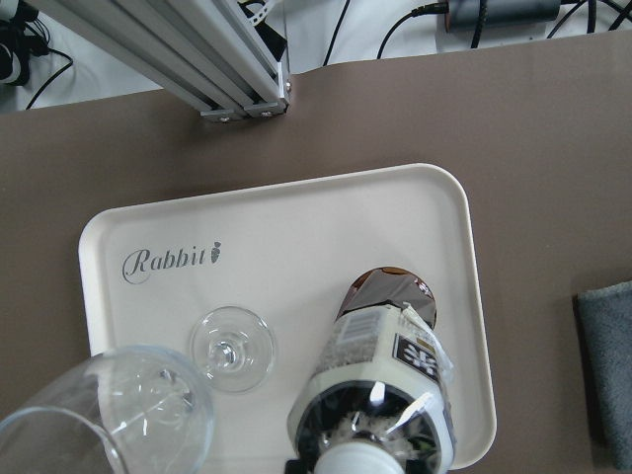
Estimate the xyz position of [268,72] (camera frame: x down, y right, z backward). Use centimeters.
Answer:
(-11.6, -3.5, -32.4)

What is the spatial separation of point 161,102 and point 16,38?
0.713 ft

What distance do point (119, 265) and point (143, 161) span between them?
0.088m

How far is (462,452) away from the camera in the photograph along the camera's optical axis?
1.097ft

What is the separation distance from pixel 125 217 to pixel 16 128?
0.424 ft

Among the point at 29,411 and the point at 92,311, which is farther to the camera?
the point at 92,311

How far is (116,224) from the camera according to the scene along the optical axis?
37.7 cm

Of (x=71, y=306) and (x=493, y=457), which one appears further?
(x=71, y=306)

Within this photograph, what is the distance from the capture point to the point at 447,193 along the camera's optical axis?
0.336 meters

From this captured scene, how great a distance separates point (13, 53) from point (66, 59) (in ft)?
0.156

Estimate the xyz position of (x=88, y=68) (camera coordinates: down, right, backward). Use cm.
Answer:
(-17.5, -24.0, -47.8)

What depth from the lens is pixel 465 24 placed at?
0.418m

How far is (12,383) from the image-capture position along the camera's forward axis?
395 mm

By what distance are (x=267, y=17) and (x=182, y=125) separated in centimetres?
17.3

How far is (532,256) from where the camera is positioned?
329 millimetres

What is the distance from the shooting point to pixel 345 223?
349mm

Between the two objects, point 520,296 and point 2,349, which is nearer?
point 520,296

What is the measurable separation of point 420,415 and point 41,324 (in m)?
0.355

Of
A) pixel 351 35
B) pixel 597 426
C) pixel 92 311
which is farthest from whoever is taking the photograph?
pixel 351 35

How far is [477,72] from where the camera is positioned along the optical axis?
0.334 metres

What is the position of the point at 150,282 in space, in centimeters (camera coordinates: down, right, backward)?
(3.9, -13.6, -37.3)

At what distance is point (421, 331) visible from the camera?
0.215m

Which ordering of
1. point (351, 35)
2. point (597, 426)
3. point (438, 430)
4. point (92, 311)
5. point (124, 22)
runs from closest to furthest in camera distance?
point (438, 430), point (124, 22), point (597, 426), point (92, 311), point (351, 35)
